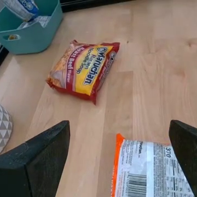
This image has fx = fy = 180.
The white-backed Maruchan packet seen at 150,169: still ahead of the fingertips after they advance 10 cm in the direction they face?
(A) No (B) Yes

A

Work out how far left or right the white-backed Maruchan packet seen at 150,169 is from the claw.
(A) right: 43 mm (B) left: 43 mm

A

